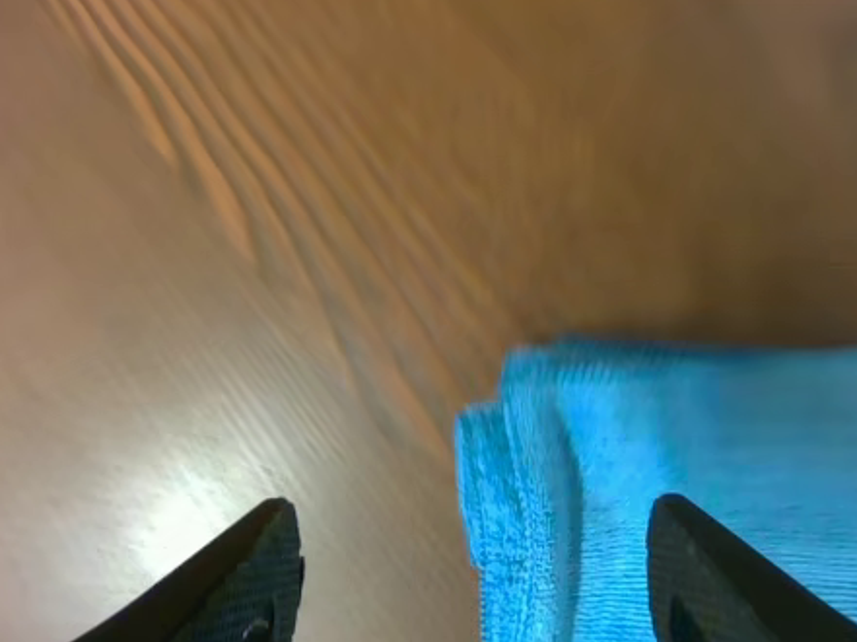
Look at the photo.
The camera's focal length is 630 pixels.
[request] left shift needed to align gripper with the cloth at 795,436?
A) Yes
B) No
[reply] B
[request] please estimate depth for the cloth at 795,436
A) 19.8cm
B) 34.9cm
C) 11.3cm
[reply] A
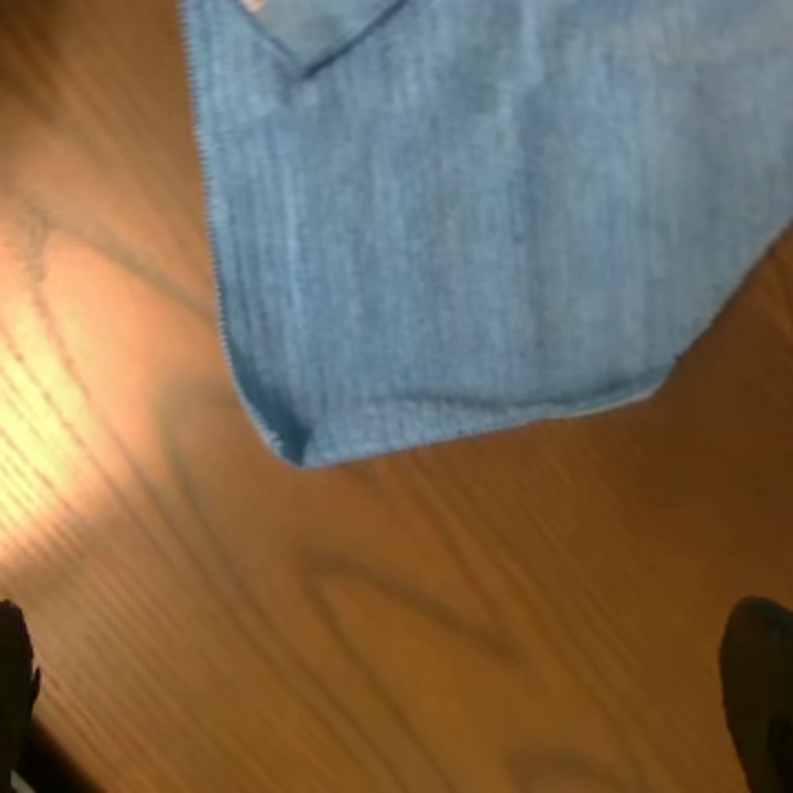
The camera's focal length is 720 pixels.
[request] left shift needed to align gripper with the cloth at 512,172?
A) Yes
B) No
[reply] B
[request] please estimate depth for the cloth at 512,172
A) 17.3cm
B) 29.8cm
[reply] B
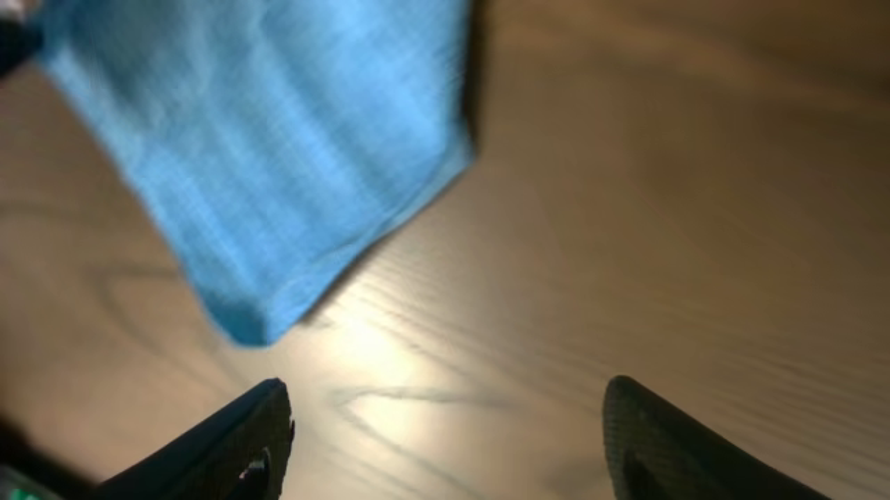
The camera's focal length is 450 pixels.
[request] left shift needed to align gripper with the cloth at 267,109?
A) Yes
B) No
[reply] A
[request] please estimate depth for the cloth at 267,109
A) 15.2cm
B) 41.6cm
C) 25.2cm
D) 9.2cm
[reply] C
